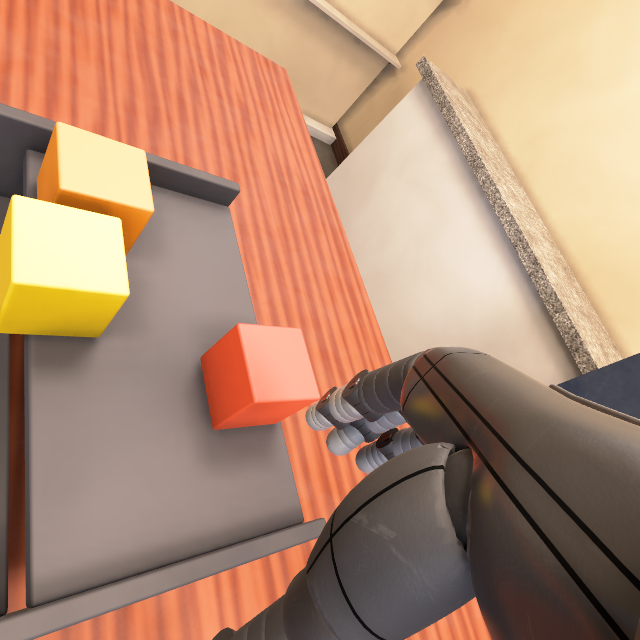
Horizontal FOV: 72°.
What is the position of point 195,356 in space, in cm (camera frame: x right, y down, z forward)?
(-8.2, 2.4, 28.7)

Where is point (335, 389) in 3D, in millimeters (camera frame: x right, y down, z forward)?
(6, 27, 168)

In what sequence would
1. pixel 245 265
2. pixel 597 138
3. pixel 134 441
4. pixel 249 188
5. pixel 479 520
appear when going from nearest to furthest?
pixel 479 520
pixel 134 441
pixel 245 265
pixel 249 188
pixel 597 138

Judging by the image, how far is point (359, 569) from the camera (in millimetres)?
73

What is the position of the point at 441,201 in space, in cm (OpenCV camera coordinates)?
(51.5, -50.2, 185.2)

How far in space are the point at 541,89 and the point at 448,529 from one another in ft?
7.597

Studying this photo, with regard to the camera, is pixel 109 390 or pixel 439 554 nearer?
pixel 439 554

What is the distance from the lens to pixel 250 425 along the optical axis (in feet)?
0.931

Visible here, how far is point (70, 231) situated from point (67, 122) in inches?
15.65

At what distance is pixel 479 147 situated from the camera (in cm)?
176.1

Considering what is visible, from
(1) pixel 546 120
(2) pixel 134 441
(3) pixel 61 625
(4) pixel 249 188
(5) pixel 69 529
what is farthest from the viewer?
(1) pixel 546 120

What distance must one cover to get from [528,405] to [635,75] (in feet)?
7.134

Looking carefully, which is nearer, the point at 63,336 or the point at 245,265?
the point at 63,336

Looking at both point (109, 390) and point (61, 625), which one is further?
point (109, 390)

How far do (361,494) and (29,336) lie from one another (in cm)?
22.0

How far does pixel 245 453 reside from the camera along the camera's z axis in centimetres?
27.6

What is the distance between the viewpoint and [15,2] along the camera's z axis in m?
0.555

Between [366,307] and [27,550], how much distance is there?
597 mm

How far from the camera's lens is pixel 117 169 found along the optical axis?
0.254m

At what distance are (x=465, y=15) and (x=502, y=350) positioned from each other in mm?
1764

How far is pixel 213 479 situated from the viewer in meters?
0.255

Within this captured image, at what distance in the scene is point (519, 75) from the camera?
1.985 meters

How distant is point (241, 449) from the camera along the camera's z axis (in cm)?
27.6
